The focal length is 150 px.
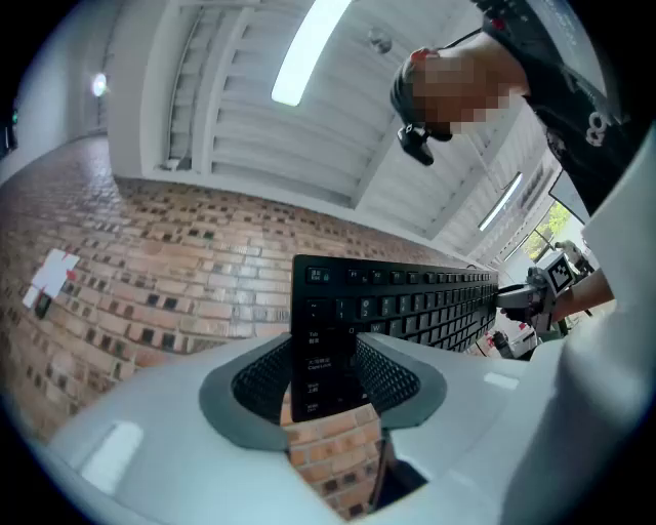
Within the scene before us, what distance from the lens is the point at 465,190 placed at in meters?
1.75

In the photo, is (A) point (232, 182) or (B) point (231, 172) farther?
(B) point (231, 172)

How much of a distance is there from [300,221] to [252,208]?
324 mm

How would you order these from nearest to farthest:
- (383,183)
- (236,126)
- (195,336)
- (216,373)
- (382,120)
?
(216,373), (195,336), (236,126), (382,120), (383,183)

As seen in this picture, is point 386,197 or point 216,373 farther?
point 386,197

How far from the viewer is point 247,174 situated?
128.3cm

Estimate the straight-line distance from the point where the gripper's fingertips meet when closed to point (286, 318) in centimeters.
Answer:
46.8

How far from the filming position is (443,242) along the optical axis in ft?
8.87

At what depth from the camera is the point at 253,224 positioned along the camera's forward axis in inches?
31.80

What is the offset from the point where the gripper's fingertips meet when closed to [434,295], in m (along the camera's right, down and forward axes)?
(0.089, -0.021, 0.013)

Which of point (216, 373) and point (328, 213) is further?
point (328, 213)

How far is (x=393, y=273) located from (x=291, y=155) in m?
1.55

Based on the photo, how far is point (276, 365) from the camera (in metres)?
0.07

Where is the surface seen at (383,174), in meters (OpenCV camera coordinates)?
(0.561, -0.849, 1.383)

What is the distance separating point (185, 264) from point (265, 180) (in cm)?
118.7

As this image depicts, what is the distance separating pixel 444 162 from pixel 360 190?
123.8 cm

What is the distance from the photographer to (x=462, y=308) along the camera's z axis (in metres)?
0.14

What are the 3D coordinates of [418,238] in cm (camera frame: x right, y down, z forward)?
(127.4, -30.3, 197.6)

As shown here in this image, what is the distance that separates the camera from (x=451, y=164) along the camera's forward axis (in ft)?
5.03

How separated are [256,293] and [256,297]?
0.060ft

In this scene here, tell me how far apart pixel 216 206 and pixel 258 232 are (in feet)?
1.11

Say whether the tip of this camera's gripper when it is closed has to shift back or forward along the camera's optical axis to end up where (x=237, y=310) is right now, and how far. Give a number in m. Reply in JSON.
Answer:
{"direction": "forward", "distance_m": 0.360}

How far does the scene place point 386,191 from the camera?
1.73 meters

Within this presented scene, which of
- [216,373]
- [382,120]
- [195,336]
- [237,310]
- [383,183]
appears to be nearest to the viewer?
[216,373]

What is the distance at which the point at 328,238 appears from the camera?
39.55 inches

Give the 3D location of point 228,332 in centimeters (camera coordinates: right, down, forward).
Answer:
(-30.7, 22.5, 40.7)

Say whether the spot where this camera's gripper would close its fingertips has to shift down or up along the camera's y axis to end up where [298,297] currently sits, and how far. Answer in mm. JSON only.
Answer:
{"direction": "up", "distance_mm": 30}
